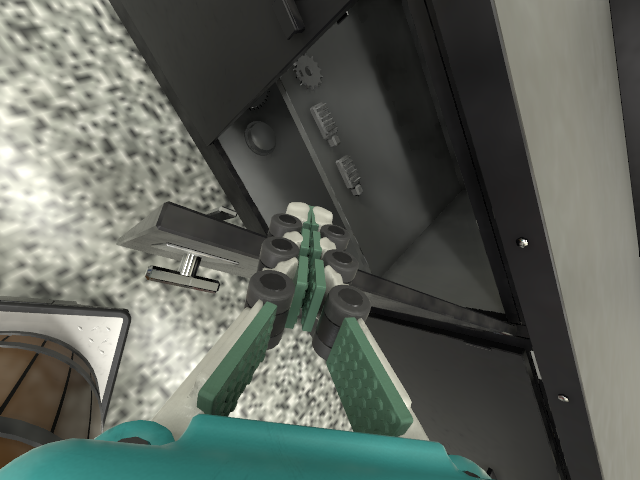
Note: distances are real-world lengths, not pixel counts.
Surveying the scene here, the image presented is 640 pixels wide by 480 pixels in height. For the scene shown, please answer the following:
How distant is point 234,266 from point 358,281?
0.19 metres

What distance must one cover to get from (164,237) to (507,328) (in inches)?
19.76

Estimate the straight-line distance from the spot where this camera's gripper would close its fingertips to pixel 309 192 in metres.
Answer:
0.97

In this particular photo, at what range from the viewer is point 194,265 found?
28.6 centimetres

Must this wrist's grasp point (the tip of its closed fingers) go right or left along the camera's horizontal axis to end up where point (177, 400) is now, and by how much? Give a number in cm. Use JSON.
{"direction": "left", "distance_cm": 2.3}

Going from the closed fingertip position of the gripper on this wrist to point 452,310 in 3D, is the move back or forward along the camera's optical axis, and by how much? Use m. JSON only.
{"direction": "forward", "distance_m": 0.206}

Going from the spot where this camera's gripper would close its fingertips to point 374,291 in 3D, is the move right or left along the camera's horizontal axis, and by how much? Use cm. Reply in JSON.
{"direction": "right", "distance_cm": 5.9}

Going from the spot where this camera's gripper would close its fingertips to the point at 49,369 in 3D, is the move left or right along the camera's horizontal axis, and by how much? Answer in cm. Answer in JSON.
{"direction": "left", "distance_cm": 45.1}

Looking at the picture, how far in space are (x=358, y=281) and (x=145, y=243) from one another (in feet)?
0.85

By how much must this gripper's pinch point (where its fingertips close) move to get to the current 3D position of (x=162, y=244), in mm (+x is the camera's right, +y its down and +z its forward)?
(-134, 6, 106)

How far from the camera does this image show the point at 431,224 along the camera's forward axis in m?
0.97

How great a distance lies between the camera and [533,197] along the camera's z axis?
1.070ft

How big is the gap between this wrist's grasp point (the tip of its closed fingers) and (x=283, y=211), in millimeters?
892

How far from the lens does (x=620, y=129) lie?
0.71 m

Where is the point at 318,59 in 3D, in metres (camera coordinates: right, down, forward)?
(-0.004, -0.443, 0.700)

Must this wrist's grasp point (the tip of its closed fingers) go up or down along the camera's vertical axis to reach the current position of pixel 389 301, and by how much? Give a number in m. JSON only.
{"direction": "down", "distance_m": 0.073}

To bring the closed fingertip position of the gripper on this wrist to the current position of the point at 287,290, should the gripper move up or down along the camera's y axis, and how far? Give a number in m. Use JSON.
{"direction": "down", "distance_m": 0.018}

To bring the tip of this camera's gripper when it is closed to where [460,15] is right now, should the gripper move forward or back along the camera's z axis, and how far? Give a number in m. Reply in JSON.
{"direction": "forward", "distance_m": 0.133}

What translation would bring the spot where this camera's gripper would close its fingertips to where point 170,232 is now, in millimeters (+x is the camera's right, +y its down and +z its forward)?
(-81, -3, 19)

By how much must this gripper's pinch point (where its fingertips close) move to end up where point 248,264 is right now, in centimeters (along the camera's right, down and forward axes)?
(-6.2, 2.6, 12.7)
